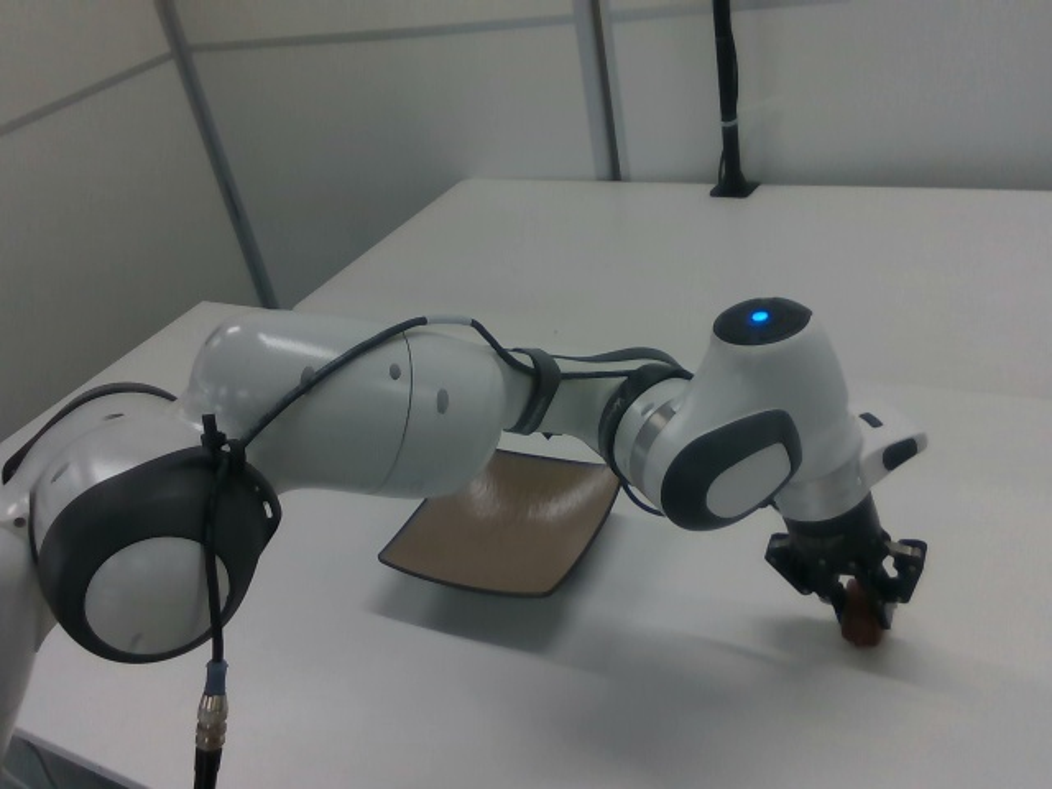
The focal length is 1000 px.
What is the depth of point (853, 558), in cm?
84.3
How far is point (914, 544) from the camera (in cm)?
83.6
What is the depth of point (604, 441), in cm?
78.1
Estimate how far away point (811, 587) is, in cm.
90.6
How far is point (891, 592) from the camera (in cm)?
86.9
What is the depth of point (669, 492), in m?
0.71
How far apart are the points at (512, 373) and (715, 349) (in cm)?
14.8
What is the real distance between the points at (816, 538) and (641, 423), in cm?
19.2
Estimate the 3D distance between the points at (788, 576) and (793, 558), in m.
0.02
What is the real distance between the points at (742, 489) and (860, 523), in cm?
15.4
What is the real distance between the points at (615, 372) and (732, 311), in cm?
10.5
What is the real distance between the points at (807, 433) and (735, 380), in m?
0.07
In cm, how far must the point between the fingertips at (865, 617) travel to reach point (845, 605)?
2.0
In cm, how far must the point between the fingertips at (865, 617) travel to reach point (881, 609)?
3.9
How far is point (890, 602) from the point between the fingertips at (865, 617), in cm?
4.7
